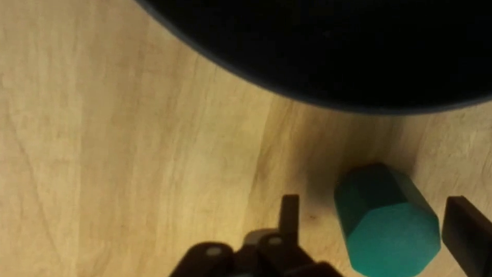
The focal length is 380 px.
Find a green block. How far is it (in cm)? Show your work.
Pixel: (389, 220)
Edges: (343, 233), (432, 210)
Apparent span = sqrt((432 - 343)**2 + (233 - 210)**2) = 92 px
Physical span ~ 3.6 cm
Depth = focal length * physical span / apparent span = 380 * 3.6 / 92 = 14.9 cm
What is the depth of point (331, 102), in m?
0.099
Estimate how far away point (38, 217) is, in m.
0.181
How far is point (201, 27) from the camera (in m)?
0.101
